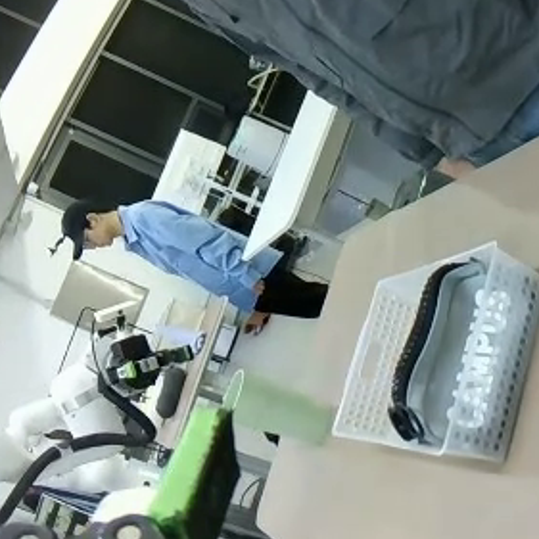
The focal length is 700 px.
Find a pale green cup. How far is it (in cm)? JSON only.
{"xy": [261, 403], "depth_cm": 99.4}
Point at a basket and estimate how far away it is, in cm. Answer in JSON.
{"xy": [482, 371], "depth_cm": 65.3}
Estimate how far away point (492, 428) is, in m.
0.63
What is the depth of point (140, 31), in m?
5.28
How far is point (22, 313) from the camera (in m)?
4.78
